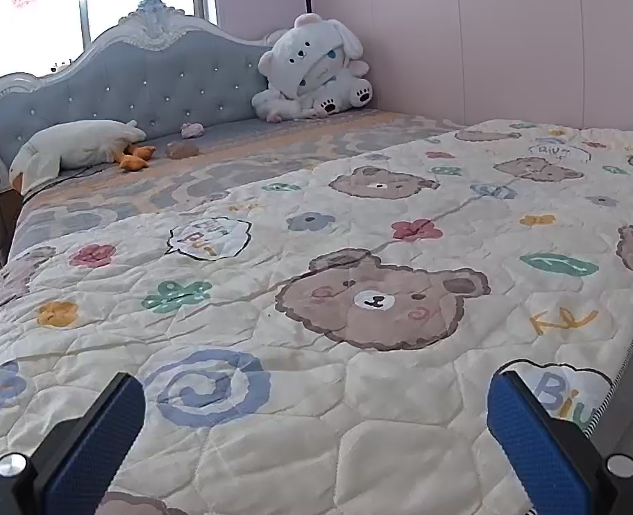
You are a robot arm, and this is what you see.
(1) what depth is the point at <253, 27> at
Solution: approx. 91.7 in
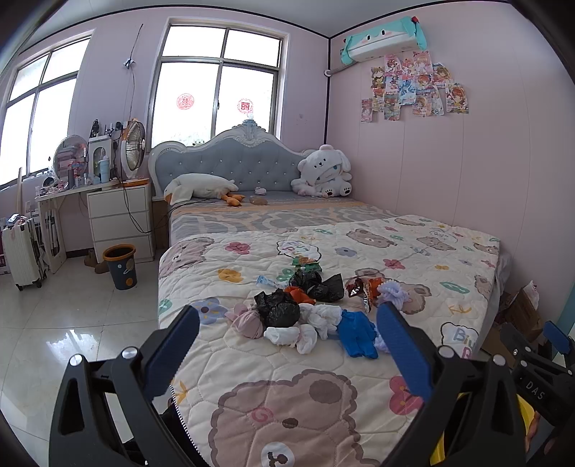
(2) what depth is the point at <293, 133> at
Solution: approx. 95.6 in
